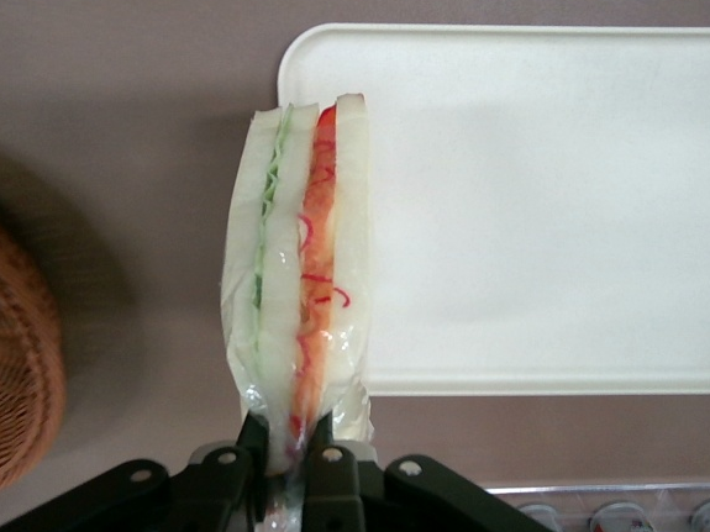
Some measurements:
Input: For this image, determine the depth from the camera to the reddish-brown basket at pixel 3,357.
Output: ~0.359 m.
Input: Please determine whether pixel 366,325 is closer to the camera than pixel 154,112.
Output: Yep.
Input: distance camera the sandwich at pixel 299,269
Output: ~0.142 m.
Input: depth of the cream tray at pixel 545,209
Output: ~0.333 m.
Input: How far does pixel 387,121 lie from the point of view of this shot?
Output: ~0.305 m.
